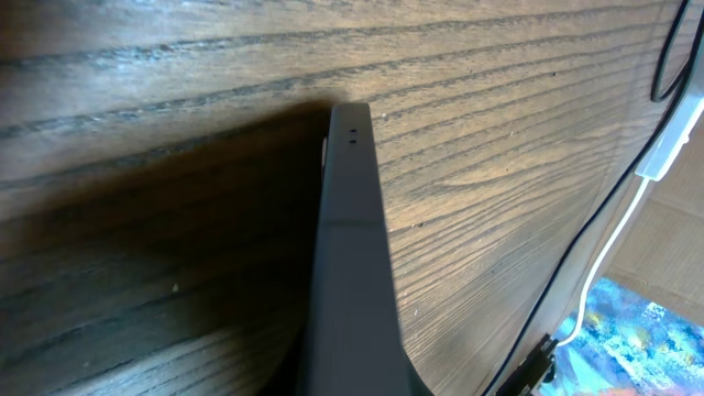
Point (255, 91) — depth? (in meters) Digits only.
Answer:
0.066
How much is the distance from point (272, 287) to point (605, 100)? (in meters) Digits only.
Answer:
0.237
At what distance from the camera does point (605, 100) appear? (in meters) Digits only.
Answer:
0.222
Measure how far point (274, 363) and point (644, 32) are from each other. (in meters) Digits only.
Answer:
0.273
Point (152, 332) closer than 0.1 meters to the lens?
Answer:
Yes
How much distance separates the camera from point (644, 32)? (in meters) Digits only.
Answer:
0.215
